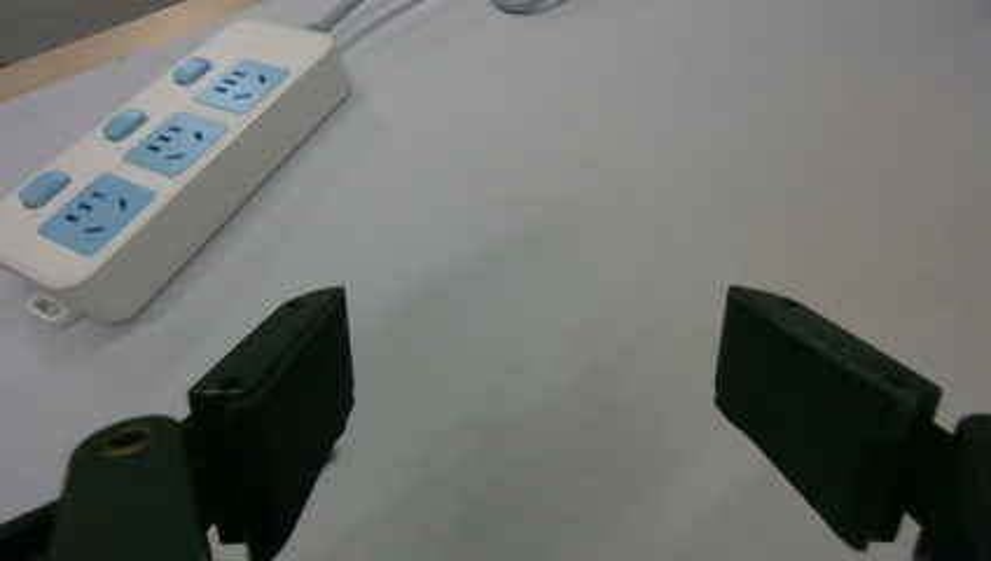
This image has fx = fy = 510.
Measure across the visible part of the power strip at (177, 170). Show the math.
Actual size ≈ 16.0 cm
Edge pixels: (33, 285), (334, 47)
Size in the image = √((334 - 33)² + (285 - 47)²) = 384 px
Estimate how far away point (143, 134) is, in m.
0.222
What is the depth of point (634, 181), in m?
0.225
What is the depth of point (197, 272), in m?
0.214
